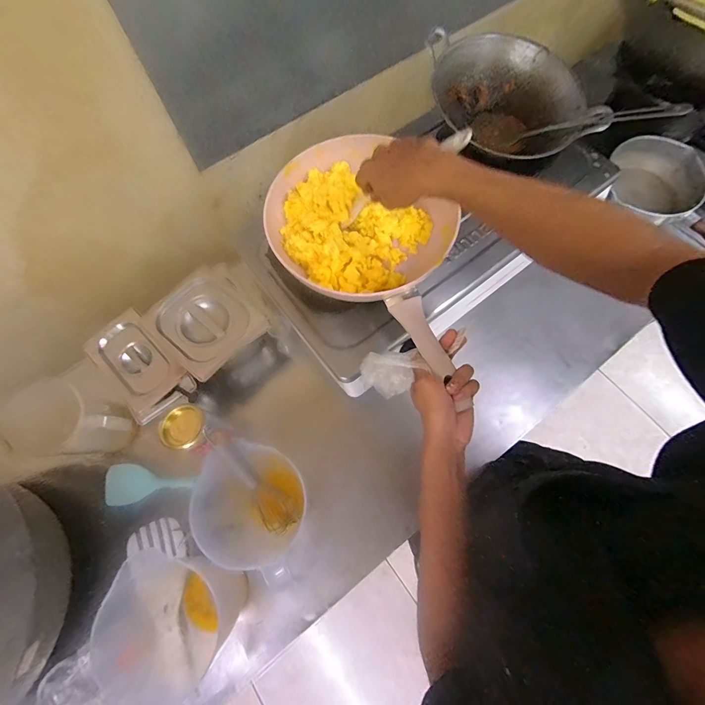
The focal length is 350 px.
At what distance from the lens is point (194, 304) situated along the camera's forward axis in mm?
654

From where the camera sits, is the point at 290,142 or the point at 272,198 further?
the point at 290,142

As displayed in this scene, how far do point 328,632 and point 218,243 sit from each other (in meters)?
1.484

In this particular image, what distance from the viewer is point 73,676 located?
548mm

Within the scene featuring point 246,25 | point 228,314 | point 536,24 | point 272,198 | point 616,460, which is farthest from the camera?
point 616,460

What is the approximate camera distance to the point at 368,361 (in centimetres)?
48.0

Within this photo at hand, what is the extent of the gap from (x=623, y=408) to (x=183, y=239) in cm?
182.6

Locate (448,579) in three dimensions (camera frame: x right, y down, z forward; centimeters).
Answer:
(10.6, 24.9, 38.7)

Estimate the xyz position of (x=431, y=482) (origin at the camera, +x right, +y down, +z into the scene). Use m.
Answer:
(0.092, 0.152, 0.410)

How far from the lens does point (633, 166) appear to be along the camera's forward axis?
80.7 cm

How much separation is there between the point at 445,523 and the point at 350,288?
1.168ft

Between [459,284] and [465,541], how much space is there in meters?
0.478

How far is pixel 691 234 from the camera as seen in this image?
74.9 cm

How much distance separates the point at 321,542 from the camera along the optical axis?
2.007ft

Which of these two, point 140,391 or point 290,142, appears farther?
point 290,142

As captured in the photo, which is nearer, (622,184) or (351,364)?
(351,364)

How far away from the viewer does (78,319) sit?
3.369 ft

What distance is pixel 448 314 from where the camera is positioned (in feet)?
2.268

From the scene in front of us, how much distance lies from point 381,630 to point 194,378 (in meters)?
1.386

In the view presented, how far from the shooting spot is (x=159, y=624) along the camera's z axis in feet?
1.780

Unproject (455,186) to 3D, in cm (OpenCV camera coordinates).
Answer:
(11.8, -19.1, 40.7)

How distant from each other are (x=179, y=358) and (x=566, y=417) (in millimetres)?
1521

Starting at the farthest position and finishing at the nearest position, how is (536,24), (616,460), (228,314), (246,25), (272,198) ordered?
(616,460) → (536,24) → (246,25) → (228,314) → (272,198)
